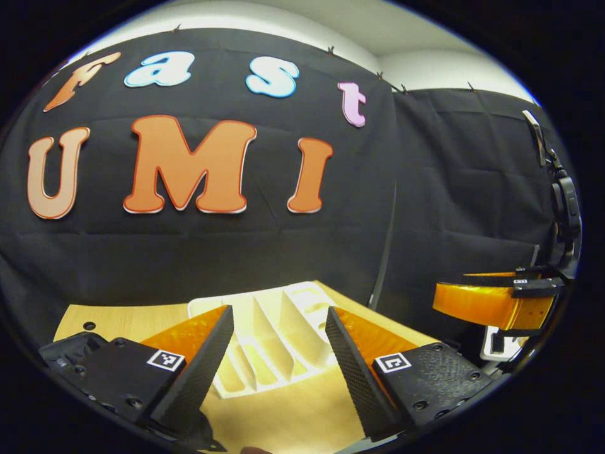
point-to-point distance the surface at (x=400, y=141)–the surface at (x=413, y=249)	26.5 inches
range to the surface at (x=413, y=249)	37.5 inches
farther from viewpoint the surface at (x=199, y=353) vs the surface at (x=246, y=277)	the surface at (x=246, y=277)
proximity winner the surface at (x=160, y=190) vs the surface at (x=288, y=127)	the surface at (x=160, y=190)
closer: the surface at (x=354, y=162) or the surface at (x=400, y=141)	the surface at (x=354, y=162)
